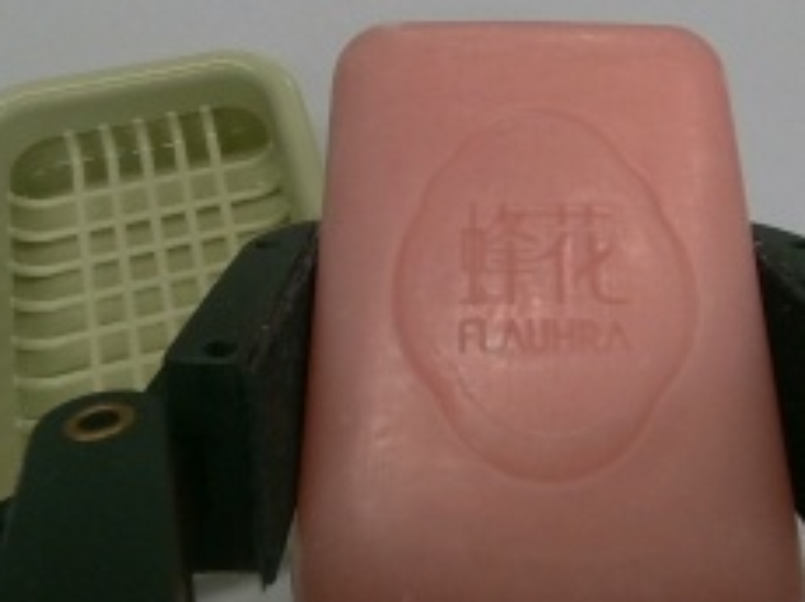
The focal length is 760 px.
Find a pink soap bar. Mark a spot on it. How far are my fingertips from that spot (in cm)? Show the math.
Where the fingertips would meet: at (509, 285), depth: about 11.4 cm
Pink soap bar: at (551, 512), depth: about 6.7 cm
Ahead = object depth - fingertip depth = 6.7 - 11.4 = -4.7 cm
Right of the fingertips: about 0.0 cm
Down from the fingertips: about 1.7 cm
Straight-line distance = sqrt(ahead^2 + right^2 + down^2) = sqrt((-4.7)^2 + 0.0^2 + 1.7^2) = 5.0 cm
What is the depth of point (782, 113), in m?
0.249
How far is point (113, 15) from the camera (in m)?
0.245
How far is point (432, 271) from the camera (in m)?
0.074
